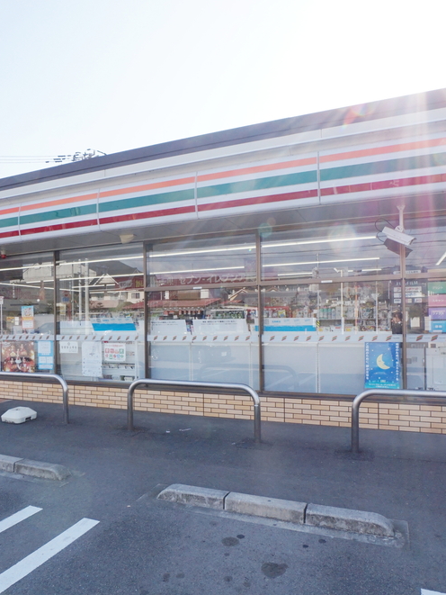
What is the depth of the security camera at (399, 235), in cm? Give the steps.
Endpoints: (381, 231), (414, 240)
True size ≈ 39.7 cm
Size in pixels = √((414 − 381)² + (240 − 231)²) = 34 px
Focal length ≈ 400 px
Depth = focal length × true size ÷ size in pixels = 400 × 39.7 ÷ 34 = 467.1 cm
